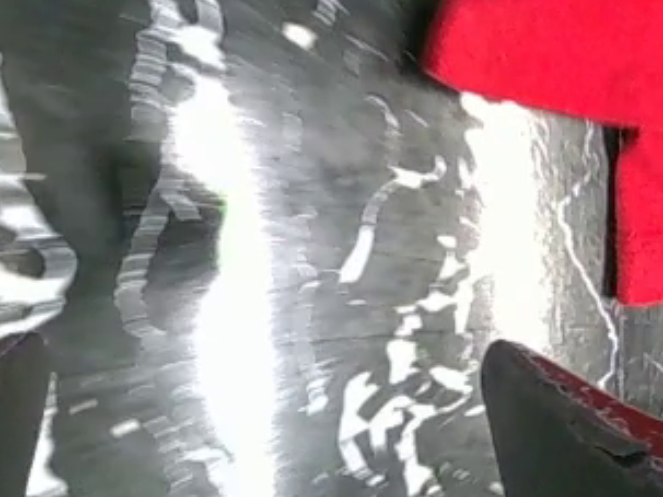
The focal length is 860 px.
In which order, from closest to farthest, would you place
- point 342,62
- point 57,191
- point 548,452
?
point 548,452 → point 57,191 → point 342,62

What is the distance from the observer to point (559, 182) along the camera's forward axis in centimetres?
29.5

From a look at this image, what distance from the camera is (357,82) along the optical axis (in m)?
0.267

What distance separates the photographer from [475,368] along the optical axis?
0.974ft

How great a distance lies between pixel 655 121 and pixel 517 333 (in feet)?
0.276

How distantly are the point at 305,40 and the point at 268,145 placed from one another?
34mm

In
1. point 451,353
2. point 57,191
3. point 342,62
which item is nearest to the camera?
point 57,191

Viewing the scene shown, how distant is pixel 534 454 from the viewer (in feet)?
0.426

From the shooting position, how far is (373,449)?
0.951ft

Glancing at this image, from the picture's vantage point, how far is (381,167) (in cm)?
27.4

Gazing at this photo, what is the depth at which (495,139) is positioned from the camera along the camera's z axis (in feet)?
0.934

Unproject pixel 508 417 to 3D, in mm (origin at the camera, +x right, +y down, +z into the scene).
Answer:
(29, 28, 143)

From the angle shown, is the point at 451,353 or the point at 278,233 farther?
the point at 451,353

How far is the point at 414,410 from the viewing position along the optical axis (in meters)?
0.292

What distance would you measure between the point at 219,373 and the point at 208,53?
0.323 feet

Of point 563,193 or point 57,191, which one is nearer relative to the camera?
point 57,191

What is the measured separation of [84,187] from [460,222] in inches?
4.80

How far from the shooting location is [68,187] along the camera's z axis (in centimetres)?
24.5

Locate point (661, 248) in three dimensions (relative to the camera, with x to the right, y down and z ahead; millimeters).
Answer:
(114, 0, 304)

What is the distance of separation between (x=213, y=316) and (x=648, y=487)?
0.187 m

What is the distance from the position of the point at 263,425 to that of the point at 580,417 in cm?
17.7

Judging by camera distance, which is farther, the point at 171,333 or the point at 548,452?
the point at 171,333

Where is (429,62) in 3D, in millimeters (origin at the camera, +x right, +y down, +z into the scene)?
(29, -55, 257)
